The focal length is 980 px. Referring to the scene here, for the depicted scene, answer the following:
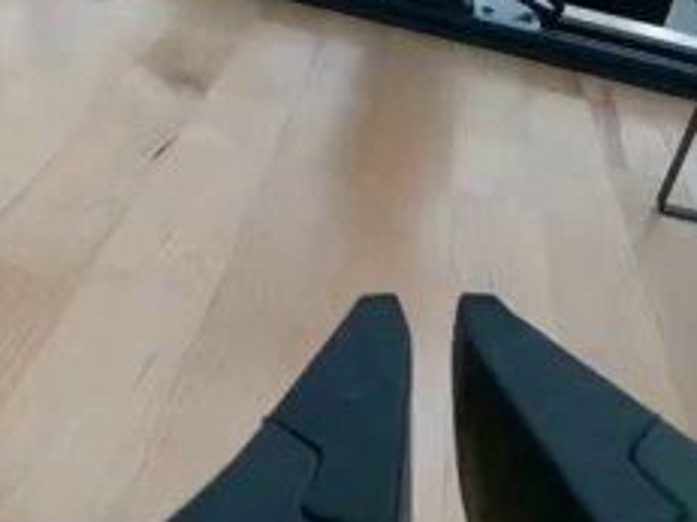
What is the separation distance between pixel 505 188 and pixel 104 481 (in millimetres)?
301

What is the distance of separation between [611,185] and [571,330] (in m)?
0.169

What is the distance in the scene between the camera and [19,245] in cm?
38.4

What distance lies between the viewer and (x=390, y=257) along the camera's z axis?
1.439 feet

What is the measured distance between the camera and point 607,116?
0.661m

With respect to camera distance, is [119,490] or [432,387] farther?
[432,387]

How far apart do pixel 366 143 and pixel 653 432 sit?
1.544 ft

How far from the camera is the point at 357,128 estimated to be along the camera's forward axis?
0.550 m

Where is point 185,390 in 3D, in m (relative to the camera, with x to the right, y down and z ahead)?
(-0.056, 0.044, 0.334)

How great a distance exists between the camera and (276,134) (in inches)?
20.60

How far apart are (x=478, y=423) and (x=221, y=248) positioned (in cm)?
33.1

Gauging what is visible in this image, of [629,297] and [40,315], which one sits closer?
[40,315]

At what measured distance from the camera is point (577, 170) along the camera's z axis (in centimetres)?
56.9

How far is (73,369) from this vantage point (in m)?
0.330

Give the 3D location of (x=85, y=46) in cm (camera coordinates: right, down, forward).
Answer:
(-15.6, -12.8, 56.7)

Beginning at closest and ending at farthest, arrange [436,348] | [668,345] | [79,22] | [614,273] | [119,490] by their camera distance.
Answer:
1. [119,490]
2. [436,348]
3. [668,345]
4. [614,273]
5. [79,22]

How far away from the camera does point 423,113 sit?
594 millimetres

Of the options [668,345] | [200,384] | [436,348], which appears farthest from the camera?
[668,345]

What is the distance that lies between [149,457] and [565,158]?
14.11 inches

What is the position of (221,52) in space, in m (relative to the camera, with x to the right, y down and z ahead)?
(-0.080, -0.132, 0.605)

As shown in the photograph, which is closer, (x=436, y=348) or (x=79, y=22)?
(x=436, y=348)

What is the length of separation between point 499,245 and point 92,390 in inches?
8.75

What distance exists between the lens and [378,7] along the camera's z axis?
725mm
